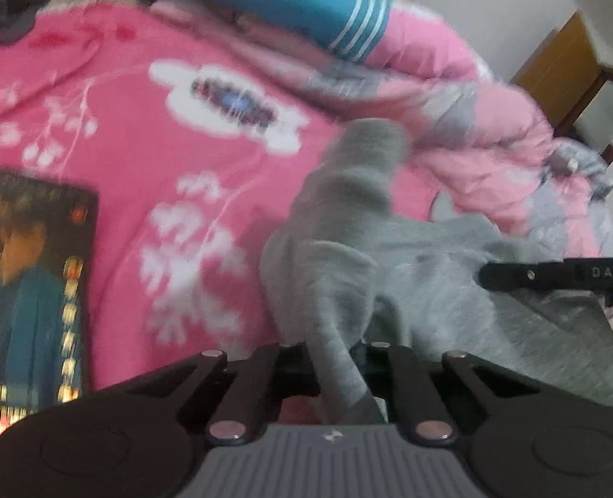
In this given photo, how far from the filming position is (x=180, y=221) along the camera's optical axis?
0.22 meters

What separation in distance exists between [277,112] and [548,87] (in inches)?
104.45

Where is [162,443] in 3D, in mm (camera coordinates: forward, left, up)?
(56, 28, -37)

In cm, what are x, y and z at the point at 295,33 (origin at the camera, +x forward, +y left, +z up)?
(57.5, 2.7, 40.7)

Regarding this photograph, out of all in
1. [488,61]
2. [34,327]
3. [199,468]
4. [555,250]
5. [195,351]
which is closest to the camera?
[199,468]

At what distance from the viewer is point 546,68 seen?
1.90 metres

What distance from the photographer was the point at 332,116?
0.64 m

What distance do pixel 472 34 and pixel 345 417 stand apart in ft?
9.51

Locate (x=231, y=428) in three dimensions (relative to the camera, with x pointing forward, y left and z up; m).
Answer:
(0.063, 0.015, -0.036)

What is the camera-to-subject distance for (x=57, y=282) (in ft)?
0.46

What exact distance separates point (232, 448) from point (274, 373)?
3.6 cm

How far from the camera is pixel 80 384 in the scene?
0.12 m

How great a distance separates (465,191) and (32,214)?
76.2 cm

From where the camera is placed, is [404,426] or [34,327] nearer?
[404,426]

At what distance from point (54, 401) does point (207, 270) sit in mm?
123

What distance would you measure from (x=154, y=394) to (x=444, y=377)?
0.258 ft

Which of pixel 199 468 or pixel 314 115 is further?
pixel 314 115

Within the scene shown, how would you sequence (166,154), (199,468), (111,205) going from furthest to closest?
(166,154) → (111,205) → (199,468)

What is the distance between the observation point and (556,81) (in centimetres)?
197.1

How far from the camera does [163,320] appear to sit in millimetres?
168

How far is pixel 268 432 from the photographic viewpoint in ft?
0.21

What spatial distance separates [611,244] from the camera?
0.75 m

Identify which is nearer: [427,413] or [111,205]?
[427,413]
